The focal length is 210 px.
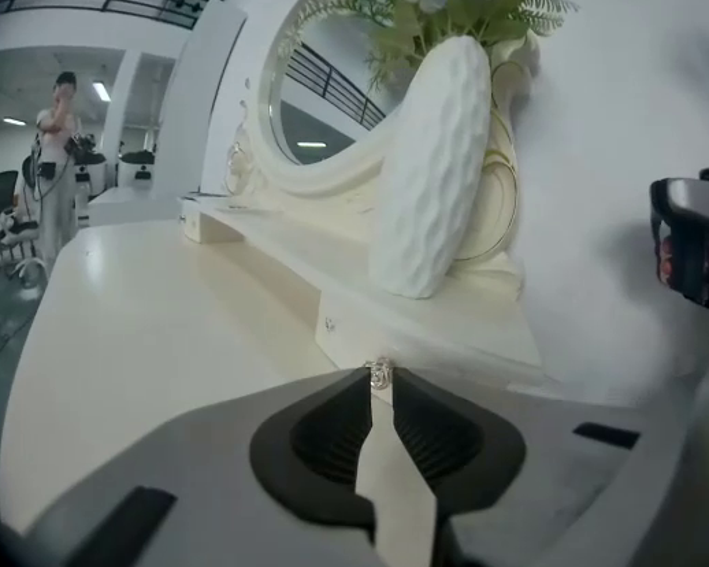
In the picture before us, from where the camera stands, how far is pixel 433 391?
0.270 feet

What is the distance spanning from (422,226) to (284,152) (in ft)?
1.297

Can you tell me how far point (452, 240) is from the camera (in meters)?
0.126

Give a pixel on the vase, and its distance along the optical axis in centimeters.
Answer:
(431, 166), 10.7 centimeters

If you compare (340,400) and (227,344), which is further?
(227,344)

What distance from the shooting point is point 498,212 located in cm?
17.5

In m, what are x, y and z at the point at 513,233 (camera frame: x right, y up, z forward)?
(0.198, 0.061, 0.207)

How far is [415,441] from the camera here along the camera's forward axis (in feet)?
0.291

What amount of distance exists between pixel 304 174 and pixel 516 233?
325mm

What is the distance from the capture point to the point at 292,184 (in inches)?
13.18

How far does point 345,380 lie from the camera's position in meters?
0.100

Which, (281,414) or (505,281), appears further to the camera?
(505,281)

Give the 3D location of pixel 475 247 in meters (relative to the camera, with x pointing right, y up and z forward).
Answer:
(0.132, 0.039, 0.199)

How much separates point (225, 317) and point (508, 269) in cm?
32.6

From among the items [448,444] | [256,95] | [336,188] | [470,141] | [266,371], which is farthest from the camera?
[256,95]

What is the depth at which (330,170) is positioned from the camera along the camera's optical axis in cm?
27.6

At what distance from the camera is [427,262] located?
5.17 inches

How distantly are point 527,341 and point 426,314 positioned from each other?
77mm
